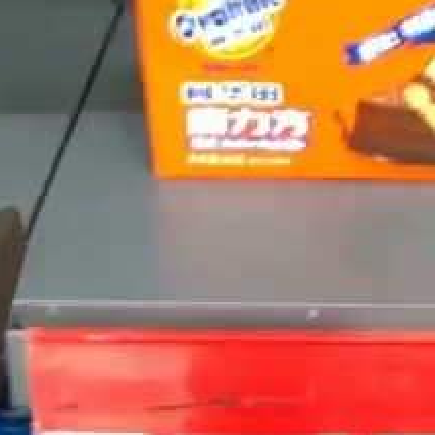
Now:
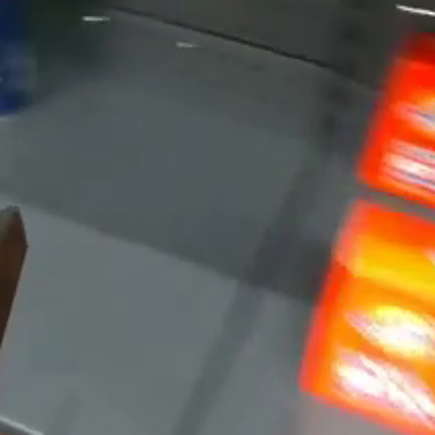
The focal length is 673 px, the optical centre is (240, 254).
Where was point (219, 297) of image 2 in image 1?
[30, 130]
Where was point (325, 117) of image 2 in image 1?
out of view
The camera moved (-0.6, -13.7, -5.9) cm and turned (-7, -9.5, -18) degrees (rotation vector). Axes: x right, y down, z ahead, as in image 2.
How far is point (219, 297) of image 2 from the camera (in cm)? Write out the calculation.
Match in image 1: (30, 130)
Lens distortion: small
With the camera's turn undone = (30, 130) rotated by (7, 9.5, 18) degrees = (202, 7)
Shift in y = 7 - 297 = -290 px
Pixels from centre = 7 - 254 = -247 px
Depth = (focal length * move down - pixels from centre * move ahead) / shift = (673 * (-13.7) - (-247) * (-5.9)) / (-290) = (-9220.1 - 1457.3) / (-290) = -10677.4 / (-290) = 36.8 cm
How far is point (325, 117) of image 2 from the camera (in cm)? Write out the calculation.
Match in image 1: out of view, so can't triangulate
Depth by eye ~ 45.5 cm
